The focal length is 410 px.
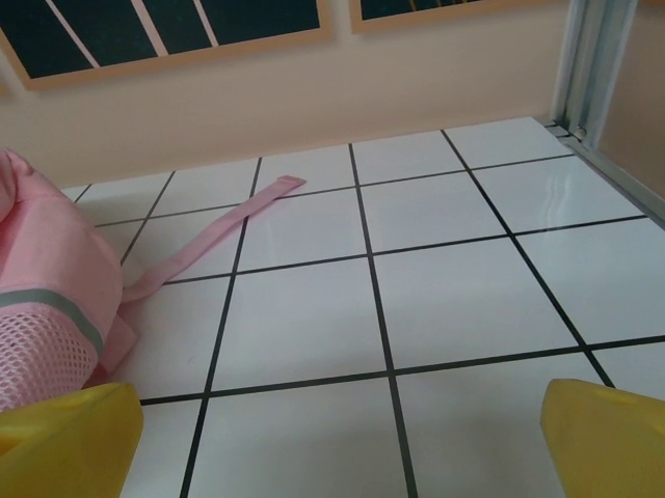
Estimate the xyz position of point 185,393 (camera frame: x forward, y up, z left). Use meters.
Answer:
(0.223, -0.077, 0.080)

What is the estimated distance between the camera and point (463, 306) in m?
0.243

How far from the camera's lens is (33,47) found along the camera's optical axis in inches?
16.09

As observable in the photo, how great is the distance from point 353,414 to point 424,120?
1.188 feet

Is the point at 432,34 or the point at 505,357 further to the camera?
the point at 432,34

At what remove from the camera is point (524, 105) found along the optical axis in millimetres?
463

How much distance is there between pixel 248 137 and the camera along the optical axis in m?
0.468

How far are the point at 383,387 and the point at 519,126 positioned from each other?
13.28 inches

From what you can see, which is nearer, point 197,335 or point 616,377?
point 616,377

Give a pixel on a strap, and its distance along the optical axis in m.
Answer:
[213, 230], 0.347 m

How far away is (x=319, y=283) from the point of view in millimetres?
277

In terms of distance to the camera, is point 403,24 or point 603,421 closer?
point 603,421

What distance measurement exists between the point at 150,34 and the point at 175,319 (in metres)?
0.305

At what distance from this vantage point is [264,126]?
1.515 ft

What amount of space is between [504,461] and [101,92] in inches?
19.30

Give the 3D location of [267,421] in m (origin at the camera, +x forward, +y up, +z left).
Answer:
(0.203, -0.084, 0.032)

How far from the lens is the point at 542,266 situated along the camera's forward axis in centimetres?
25.9

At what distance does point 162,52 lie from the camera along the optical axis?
41.6 cm
